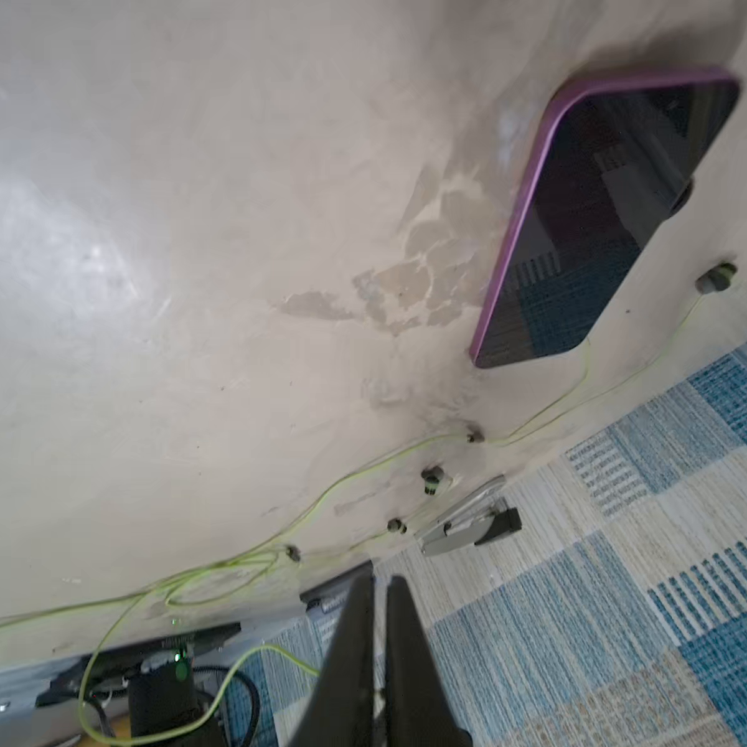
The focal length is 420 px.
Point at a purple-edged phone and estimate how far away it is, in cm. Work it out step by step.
Position in the image: (607, 220)
Endpoints: (510, 364), (659, 70)
Size in the image = sqrt((659 - 510)^2 + (364 - 70)^2) = 330 px
Actual size ≈ 14.7 cm
Distance from the camera = focal length * actual size / size in the image = 420 * 14.7 / 330 = 18.7 cm
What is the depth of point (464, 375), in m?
0.250
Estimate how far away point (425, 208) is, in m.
0.143
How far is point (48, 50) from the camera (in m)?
0.078
